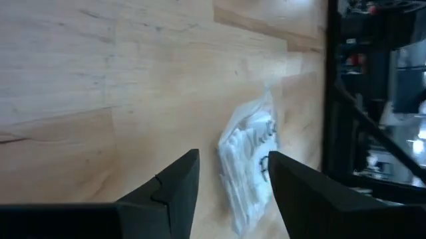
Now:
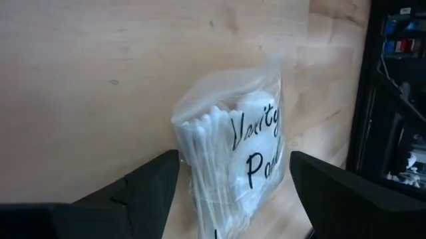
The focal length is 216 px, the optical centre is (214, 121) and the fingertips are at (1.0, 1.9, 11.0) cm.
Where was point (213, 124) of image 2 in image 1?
[238, 141]
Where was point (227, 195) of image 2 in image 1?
[249, 189]
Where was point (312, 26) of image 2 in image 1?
[290, 61]
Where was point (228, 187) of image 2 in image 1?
[249, 183]
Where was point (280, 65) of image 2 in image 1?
[273, 92]
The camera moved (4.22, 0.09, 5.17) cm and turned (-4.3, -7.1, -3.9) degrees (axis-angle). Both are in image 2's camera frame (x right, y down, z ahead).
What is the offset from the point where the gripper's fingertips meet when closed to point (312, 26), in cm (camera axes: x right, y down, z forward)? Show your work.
Same point in image 1: (290, 61)
Lens distortion: small
Without the rotation = (290, 61) rotated by (4.3, 7.1, 3.9) degrees = (329, 46)
Parallax in y = 46 - 26 = 20 px
Pixels from centre = 46 - 121 = -75 px
Depth = (focal length × move down - pixels from centre × move ahead) / parallax = (216 × 0.09 - (-75) × 5.17) / 20 = (19.44 - (-387.75)) / 20 = 407.19 / 20 = 20.4 cm
Right of the camera = (x - centre x) × depth / focal length = (312 - 214) × 20.4 / 216 = 9.3 cm
Down from the camera = (y - centre y) × depth / focal length = (26 - 121) × 20.4 / 216 = -9.0 cm
Offset = (right, down, depth) - fingertips = (9.3, -9.0, 20.4) - (1.0, 1.9, 11.0) = (8.3, -10.9, 9.4) cm
Between the fingers? no
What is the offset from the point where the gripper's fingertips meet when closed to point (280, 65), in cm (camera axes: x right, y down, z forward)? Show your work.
Same point in image 1: (273, 92)
Lens distortion: small
Without the rotation = (273, 92) rotated by (4.3, 7.1, 3.9) degrees = (306, 79)
Parallax in x = 306 - 280 = 26 px
Pixels from centre = 306 - 214 = 92 px
Depth = (focal length × move right - pixels from centre × move ahead) / parallax = (216 × 4.22 - 92 × 5.17) / 26 = (911.52 - 475.64) / 26 = 435.88 / 26 = 16.8 cm
Right of the camera = (x - centre x) × depth / focal length = (280 - 214) × 16.8 / 216 = 5.1 cm
Down from the camera = (y - centre y) × depth / focal length = (65 - 121) × 16.8 / 216 = -4.4 cm
Offset = (right, down, depth) - fingertips = (5.1, -4.4, 16.8) - (1.0, 1.9, 11.0) = (4.1, -6.3, 5.8) cm
Between the fingers? no
